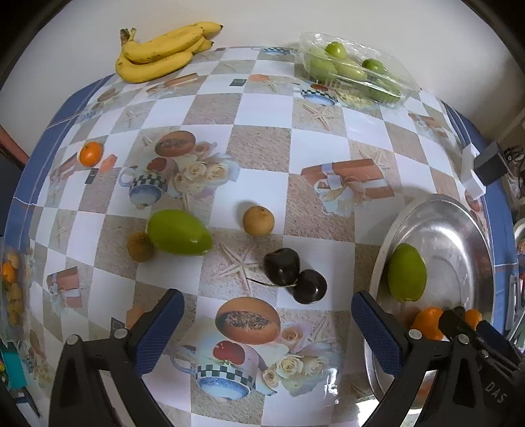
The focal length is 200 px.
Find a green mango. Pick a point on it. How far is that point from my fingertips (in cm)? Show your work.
Where the fingertips would meet: pixel (265, 283), depth ≈ 13.1 cm
Green mango: pixel (179, 232), depth ≈ 14.3 cm
Forward = object depth − fingertip depth = 14.3 − 13.1 = 1.2 cm
Right of the fingertips ≈ -6.5 cm
Down from the fingertips ≈ -3.4 cm
Distance = √(forward² + right² + down²) = √(1.2² + (-6.5)² + (-3.4)²) = 7.4 cm
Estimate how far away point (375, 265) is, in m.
0.135
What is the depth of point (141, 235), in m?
0.153
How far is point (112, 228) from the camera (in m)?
0.173
